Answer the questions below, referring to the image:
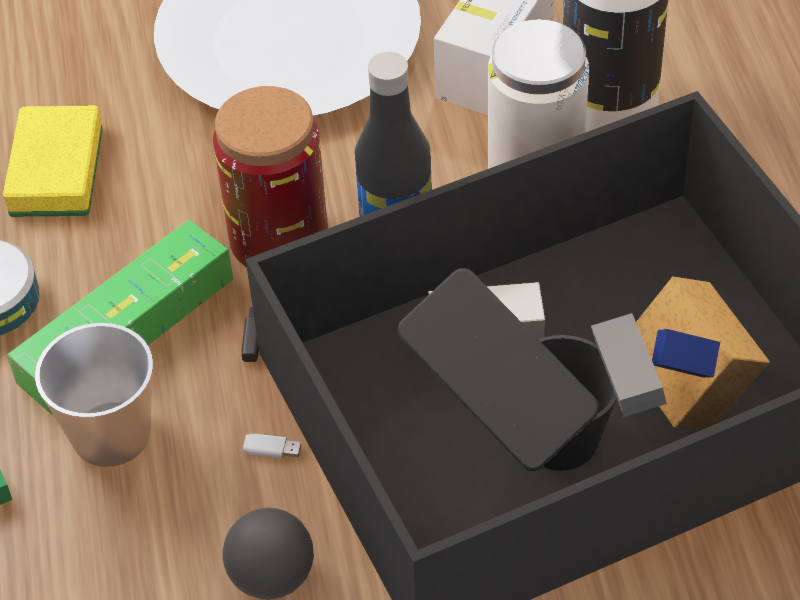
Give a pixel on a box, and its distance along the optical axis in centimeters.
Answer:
(707,322), 143.2 centimeters

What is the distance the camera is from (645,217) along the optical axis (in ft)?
5.304

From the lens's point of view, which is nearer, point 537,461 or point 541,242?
point 537,461

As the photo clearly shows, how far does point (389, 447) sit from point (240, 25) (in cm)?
50.6

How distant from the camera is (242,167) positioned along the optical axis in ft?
4.901

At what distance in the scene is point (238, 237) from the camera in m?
1.567

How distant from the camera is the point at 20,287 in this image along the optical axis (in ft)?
5.085

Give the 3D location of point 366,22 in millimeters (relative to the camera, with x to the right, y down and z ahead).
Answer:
(-32, -261, 1780)

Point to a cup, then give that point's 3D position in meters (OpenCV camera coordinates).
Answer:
(99, 384), at (-0.238, 0.067, 1.496)

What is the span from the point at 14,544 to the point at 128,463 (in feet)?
0.354

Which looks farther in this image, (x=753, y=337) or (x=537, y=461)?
(x=753, y=337)

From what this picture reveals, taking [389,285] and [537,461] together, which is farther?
[389,285]

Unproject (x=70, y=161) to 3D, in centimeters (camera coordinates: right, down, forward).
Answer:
(-28.7, -12.1, 164.7)

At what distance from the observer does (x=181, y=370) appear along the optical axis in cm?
153.4

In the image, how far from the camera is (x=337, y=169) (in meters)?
1.669

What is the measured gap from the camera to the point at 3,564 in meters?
1.424

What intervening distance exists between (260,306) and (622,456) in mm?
303

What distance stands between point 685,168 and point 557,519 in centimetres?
41.0

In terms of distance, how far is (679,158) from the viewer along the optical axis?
159.0cm
